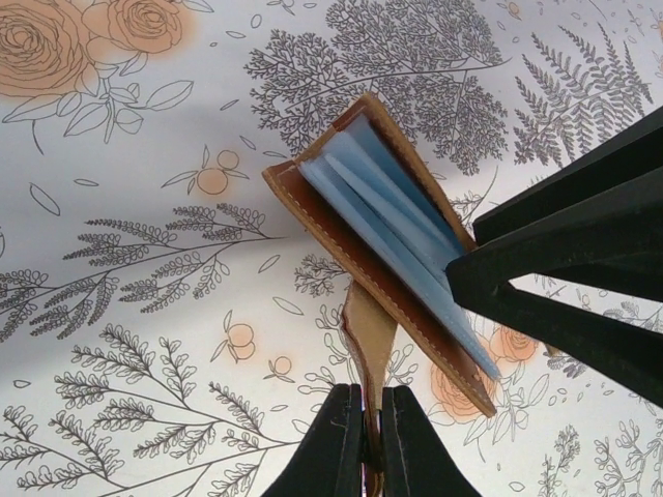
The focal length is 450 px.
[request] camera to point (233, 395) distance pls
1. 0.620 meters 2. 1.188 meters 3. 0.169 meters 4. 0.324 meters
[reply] 3. 0.169 meters
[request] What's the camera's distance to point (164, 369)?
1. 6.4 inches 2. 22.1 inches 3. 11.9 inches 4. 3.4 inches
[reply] 1. 6.4 inches
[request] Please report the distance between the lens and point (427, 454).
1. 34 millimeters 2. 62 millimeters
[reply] 2. 62 millimeters
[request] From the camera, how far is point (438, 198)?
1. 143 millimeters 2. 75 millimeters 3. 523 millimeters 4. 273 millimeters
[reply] 1. 143 millimeters
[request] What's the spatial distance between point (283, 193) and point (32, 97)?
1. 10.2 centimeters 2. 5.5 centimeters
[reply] 1. 10.2 centimeters
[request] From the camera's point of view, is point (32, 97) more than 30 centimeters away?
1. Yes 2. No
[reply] 2. No
